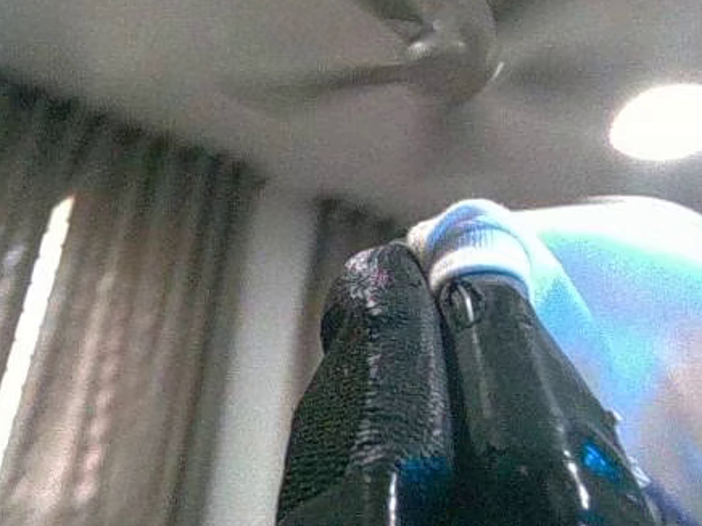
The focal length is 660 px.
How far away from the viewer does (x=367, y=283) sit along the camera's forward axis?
83mm

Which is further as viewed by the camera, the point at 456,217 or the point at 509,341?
the point at 456,217

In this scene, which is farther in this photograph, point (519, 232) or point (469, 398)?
point (519, 232)

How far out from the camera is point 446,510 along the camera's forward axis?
62 millimetres

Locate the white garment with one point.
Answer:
[627,306]

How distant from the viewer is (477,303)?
78mm

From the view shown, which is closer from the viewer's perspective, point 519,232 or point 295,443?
point 295,443

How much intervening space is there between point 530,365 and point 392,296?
0.062 ft

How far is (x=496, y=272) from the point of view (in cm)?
8.4

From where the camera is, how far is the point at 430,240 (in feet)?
0.313

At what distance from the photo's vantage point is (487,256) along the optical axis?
88 mm

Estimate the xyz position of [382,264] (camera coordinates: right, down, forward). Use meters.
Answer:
(0.004, 0.000, 0.087)

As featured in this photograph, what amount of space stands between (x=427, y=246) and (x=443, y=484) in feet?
0.129

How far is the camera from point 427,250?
0.094 m

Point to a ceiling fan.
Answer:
(450, 50)

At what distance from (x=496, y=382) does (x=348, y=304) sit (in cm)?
2.1

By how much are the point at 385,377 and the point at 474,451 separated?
0.036 ft

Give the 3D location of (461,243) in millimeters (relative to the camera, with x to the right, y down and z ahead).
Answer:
(15, -3, 92)

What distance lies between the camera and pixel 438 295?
84 millimetres
